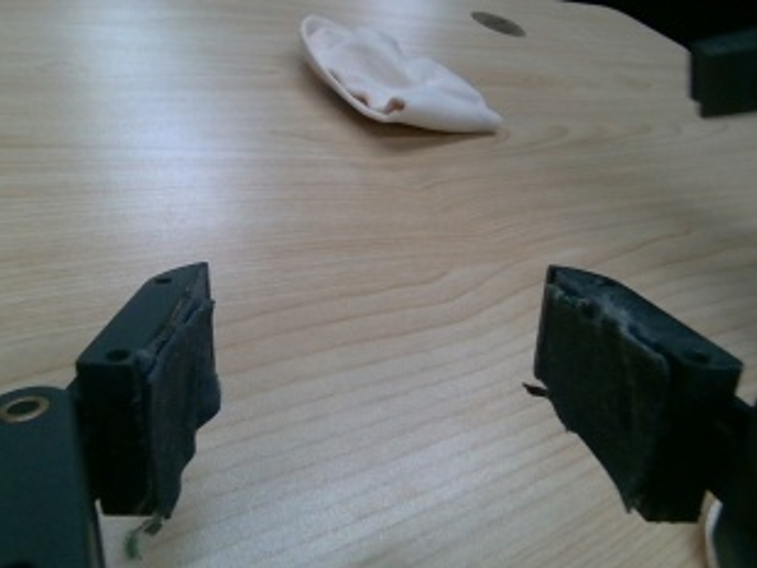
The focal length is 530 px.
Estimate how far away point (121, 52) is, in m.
0.25
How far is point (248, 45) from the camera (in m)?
0.29
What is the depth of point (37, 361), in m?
0.13
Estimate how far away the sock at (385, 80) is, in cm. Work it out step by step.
True span ≈ 10.5 cm
Edge pixels: (300, 34), (479, 131)
Span in the image = √((479 - 300)² + (131 - 34)²) = 204 px
Distance from the camera = focal length · true span / span in the image = 530 · 10.5 / 204 = 27.3 cm
